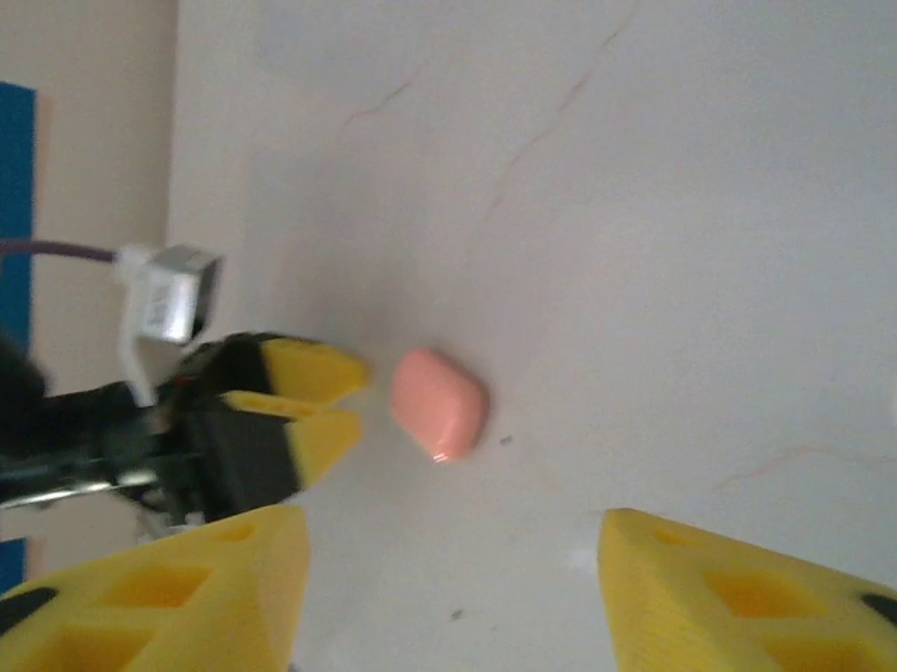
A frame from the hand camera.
The case sits 0.18 m from the gripper's fingertips.
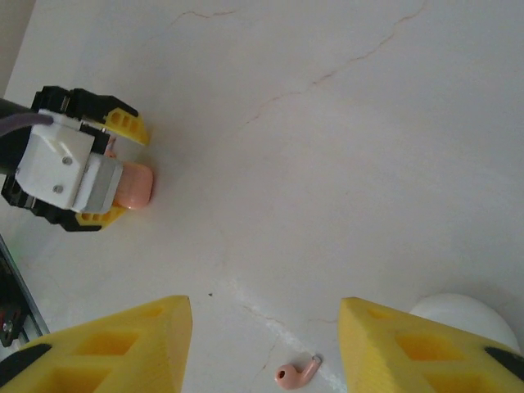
The white dome at column 463, row 314 sits 0.12 m from the gripper's fingertips.
